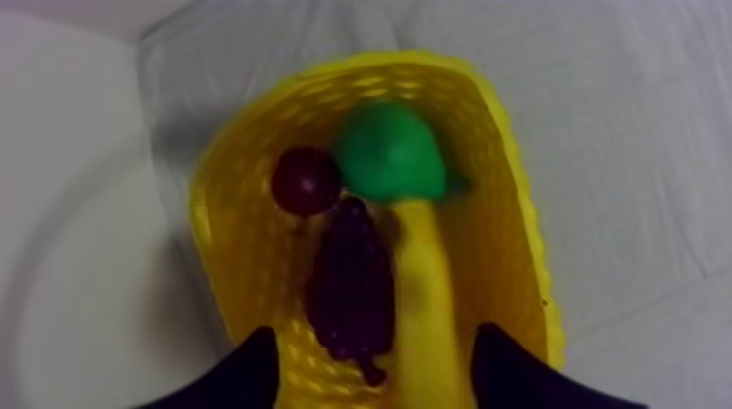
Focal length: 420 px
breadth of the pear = 7 cm.
